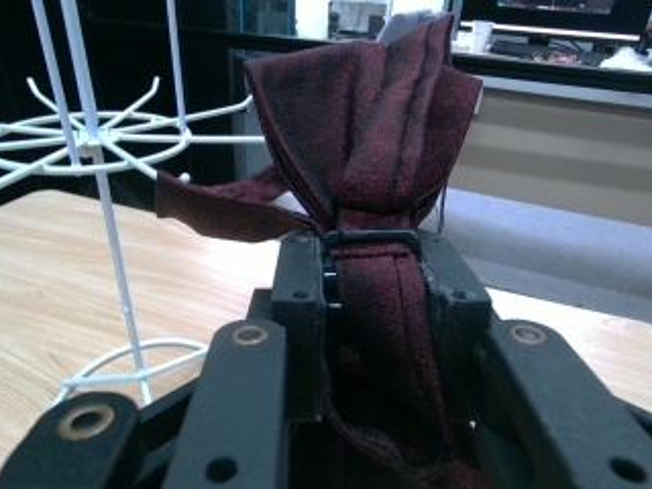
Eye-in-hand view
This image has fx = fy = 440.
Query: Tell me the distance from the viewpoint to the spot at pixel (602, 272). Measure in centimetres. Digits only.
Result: 178.2
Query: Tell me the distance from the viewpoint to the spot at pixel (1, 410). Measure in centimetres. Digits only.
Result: 31.7
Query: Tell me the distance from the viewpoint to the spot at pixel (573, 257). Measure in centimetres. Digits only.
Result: 187.6
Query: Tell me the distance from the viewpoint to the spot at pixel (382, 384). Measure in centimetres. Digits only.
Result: 8.7
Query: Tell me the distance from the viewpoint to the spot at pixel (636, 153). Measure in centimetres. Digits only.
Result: 132.5
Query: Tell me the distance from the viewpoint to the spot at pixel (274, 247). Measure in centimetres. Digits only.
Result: 51.7
